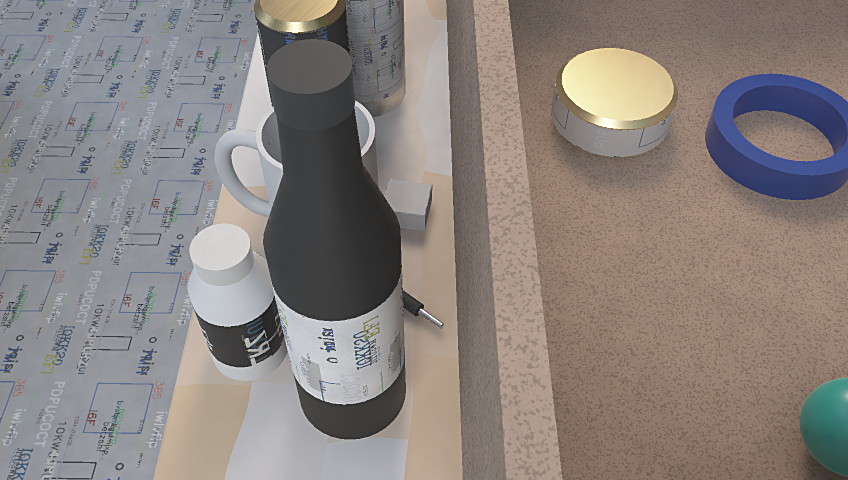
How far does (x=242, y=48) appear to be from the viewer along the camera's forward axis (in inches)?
83.78

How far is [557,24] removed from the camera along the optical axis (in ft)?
2.238

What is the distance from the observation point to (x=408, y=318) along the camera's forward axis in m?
0.504

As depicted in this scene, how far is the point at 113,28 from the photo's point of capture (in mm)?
2180

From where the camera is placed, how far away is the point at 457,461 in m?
0.446

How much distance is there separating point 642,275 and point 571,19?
262 millimetres

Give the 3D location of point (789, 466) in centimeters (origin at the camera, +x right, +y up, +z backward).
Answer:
(19.2, -11.9, -44.1)

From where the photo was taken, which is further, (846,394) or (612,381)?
(612,381)

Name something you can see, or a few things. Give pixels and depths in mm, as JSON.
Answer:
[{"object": "block", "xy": [410, 202], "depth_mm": 542}, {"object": "bottle", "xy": [333, 250], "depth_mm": 338}]

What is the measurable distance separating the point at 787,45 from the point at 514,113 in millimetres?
463

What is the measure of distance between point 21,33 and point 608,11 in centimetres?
192.8

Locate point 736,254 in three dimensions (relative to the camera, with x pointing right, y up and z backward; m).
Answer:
(0.198, -0.009, -0.531)

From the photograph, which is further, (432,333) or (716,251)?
(716,251)

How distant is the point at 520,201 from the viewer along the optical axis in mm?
269

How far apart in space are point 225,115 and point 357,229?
1715 millimetres

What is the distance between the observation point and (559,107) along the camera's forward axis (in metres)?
0.583

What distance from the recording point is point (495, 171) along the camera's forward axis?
277 millimetres

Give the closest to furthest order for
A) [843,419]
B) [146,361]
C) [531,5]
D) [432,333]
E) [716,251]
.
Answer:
[843,419]
[432,333]
[716,251]
[531,5]
[146,361]
